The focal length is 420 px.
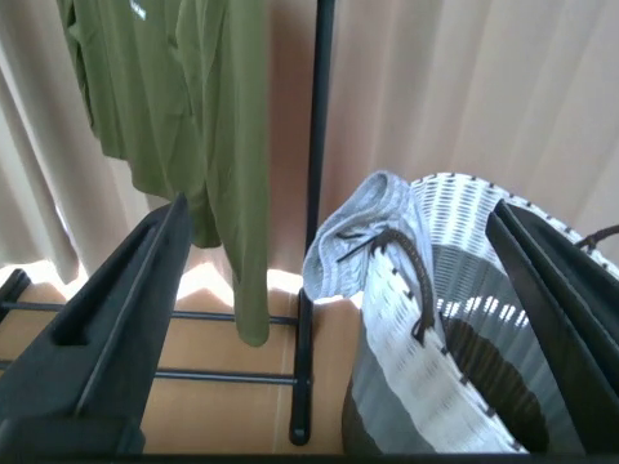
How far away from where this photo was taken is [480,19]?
67.0 cm

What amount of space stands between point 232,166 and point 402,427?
39.6 centimetres

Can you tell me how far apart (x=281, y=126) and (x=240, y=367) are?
19.86 inches

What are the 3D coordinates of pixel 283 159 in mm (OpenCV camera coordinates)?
(-55, -150, 865)

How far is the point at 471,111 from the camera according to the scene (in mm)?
773

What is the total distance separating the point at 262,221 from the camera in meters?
0.511

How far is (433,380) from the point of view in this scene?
0.456 meters

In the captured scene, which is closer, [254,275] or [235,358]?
[254,275]

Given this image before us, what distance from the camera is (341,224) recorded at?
53.6 cm

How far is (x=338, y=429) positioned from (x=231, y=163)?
1.988ft

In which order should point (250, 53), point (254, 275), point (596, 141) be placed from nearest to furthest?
point (250, 53)
point (254, 275)
point (596, 141)

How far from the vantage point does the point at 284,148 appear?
0.849 meters

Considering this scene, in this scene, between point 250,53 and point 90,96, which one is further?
point 90,96

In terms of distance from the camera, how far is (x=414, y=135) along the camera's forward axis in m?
0.802

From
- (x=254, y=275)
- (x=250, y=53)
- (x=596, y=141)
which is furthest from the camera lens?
(x=596, y=141)

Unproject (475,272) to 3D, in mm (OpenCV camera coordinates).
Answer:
(323, 79, 812)

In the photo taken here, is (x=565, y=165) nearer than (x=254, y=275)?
No

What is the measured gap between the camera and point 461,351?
0.876m

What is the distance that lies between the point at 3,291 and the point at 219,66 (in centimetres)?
89.8

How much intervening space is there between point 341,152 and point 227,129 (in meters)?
0.410

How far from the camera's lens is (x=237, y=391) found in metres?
0.847

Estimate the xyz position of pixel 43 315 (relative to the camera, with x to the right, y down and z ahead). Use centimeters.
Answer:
(-61.0, 19.0, 94.9)

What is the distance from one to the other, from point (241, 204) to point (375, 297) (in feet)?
0.720
